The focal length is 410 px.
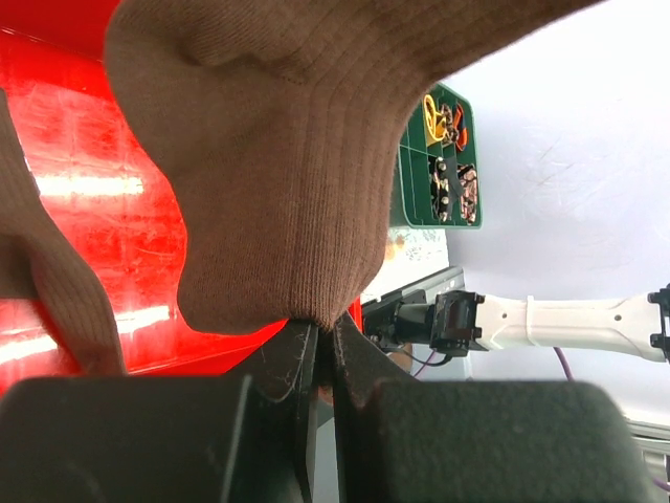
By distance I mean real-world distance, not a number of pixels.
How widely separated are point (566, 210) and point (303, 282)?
75.5 cm

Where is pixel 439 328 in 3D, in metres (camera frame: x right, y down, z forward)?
(0.156, 0.101, 0.570)

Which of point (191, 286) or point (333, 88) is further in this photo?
point (191, 286)

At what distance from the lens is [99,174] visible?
1.035 feet

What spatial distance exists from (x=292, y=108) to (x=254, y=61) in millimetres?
17

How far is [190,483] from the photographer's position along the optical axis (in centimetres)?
3.2

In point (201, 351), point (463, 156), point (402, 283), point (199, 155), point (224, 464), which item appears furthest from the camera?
point (463, 156)

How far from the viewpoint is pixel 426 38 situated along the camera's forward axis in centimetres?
10.6

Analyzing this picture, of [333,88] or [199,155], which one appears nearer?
[333,88]

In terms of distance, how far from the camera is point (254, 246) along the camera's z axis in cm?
12.2

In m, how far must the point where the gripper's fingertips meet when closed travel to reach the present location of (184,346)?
0.254

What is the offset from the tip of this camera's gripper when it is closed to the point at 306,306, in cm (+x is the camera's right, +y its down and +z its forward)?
(-0.4, -0.4, -3.6)

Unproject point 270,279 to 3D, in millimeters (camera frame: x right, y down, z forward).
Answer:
(-16, 7, 118)

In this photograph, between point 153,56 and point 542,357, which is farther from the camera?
point 542,357

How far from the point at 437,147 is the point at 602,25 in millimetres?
330

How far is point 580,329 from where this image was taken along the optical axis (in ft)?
1.485

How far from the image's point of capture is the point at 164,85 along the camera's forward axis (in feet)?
0.405

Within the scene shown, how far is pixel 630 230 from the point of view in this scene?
67.1 cm

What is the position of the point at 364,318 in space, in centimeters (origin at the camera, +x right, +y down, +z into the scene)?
(5.4, 8.9, 58.4)

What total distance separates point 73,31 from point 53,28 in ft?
0.038

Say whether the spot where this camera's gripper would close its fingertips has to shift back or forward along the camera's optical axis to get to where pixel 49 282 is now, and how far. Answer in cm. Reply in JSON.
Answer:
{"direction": "forward", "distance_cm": 11.2}

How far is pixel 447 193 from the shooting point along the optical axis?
67.9 cm

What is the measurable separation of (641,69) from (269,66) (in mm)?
763

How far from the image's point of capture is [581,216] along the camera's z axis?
0.712 m

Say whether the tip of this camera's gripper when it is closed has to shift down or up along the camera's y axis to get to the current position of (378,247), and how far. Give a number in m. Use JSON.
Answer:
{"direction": "up", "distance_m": 0.020}

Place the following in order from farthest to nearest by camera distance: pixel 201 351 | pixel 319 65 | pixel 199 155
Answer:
pixel 201 351 → pixel 199 155 → pixel 319 65
